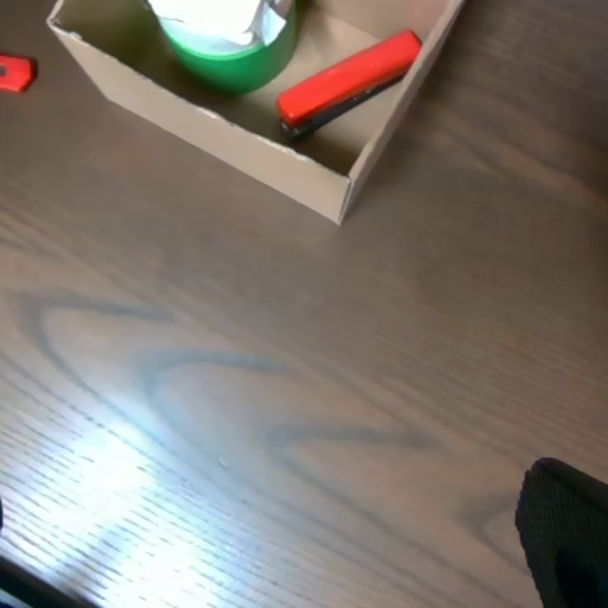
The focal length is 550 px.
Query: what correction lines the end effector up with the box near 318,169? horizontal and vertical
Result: right: 30 mm, then up: 17 mm
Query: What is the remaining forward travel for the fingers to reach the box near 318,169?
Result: 206 mm
